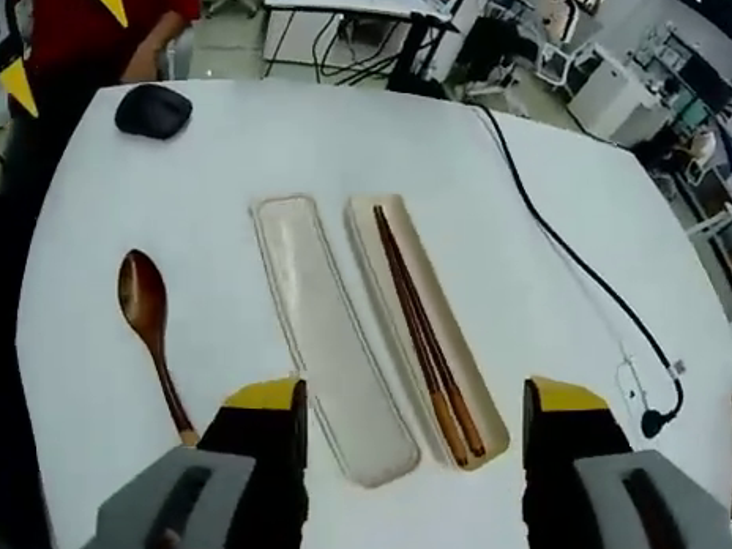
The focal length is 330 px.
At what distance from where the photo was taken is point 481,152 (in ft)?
1.35

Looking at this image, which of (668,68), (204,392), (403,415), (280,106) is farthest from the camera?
(668,68)

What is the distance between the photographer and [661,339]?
34.0 centimetres

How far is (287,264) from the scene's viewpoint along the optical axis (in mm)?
258

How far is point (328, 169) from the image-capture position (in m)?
0.32

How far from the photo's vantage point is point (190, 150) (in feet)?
0.93

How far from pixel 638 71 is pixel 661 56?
53.4 cm

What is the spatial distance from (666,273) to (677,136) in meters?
3.84

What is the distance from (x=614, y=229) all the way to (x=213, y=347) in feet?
1.86

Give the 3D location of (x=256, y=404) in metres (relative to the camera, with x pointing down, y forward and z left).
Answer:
(0.040, 0.093, 0.034)

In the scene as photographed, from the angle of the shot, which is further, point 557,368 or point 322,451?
point 557,368

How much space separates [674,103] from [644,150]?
0.76m

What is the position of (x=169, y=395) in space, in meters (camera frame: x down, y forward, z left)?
(0.082, 0.182, 0.131)

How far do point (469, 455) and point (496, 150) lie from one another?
0.40m

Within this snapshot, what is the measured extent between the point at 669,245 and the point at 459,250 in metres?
0.58

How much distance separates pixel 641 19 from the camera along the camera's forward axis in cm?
212.6

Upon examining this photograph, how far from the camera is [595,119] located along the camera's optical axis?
2.41 metres

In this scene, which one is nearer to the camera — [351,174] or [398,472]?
[398,472]

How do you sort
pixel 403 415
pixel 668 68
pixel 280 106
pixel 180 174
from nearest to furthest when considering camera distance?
pixel 403 415 < pixel 180 174 < pixel 280 106 < pixel 668 68

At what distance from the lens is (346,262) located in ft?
0.90

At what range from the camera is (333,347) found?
23.6 cm

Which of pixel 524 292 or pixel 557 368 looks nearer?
pixel 557 368

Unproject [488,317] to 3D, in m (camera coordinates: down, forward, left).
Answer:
(0.041, 0.285, -0.109)
